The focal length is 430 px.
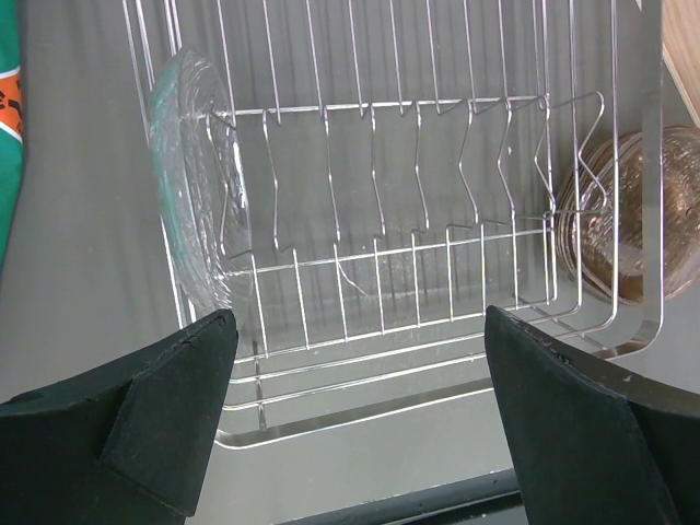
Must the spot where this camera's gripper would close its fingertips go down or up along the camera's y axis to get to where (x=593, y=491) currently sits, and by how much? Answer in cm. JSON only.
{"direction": "down", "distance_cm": 2.3}

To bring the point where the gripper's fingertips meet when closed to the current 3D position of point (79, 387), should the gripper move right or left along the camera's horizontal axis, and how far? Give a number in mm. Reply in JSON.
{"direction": "left", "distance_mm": 53}

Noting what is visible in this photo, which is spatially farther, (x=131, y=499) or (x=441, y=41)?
(x=441, y=41)

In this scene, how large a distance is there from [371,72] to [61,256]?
26.0cm

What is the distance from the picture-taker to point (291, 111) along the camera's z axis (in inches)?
12.54

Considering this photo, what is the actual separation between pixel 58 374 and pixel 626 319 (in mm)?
499

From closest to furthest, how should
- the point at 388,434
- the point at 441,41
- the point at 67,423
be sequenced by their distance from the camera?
the point at 67,423 < the point at 441,41 < the point at 388,434

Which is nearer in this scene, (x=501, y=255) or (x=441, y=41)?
(x=441, y=41)

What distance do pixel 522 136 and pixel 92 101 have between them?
33.5 centimetres

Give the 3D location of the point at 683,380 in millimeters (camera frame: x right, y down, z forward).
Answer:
(354, 126, 456)

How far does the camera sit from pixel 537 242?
38.8 cm

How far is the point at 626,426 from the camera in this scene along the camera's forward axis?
0.225ft

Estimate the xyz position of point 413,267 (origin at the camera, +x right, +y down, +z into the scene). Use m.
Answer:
(0.049, 0.003, 0.359)

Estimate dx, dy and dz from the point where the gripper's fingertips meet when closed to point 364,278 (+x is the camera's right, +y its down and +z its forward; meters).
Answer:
(0.007, -0.007, 0.200)

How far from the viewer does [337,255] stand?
339mm

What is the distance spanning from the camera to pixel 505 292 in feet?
1.265

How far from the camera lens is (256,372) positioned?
333 mm

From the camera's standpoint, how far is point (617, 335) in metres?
0.426

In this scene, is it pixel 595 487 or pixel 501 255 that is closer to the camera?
pixel 595 487

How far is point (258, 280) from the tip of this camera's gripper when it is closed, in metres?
0.192

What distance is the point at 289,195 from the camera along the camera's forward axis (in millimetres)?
326

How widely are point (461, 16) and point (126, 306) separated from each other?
0.344 metres

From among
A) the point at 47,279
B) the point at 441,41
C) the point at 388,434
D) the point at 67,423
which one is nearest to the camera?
the point at 67,423

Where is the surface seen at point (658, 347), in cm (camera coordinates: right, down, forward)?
(31.8, 8.8, 44.3)

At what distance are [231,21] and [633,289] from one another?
0.394m

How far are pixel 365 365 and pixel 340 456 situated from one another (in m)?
0.082

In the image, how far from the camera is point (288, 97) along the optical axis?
0.317 meters
